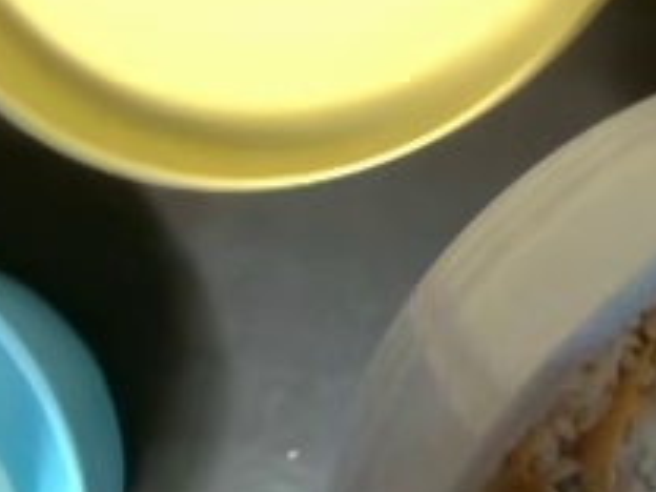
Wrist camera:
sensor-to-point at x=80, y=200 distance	251 millimetres
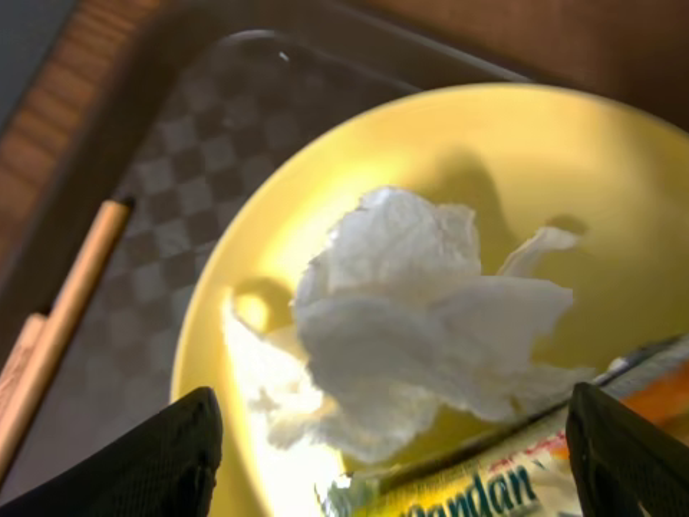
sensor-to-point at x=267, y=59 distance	173 millimetres
